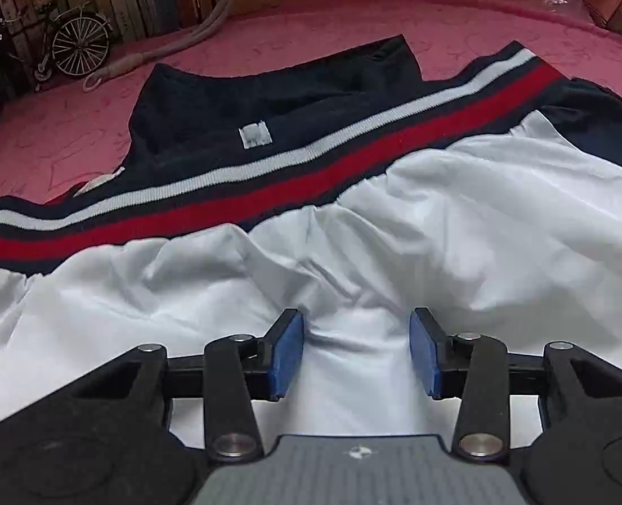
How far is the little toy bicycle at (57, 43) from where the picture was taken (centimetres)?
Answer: The little toy bicycle at (57, 43) sits about 31.9 centimetres away.
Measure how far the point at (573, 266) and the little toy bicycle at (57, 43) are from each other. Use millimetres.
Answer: About 445 millimetres apart.
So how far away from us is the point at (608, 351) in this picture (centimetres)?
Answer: Looks like 12.3 centimetres.
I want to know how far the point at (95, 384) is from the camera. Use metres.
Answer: Maybe 0.082 metres.
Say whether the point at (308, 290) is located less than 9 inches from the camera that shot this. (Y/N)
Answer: Y
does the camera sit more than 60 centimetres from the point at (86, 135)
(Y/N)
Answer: N
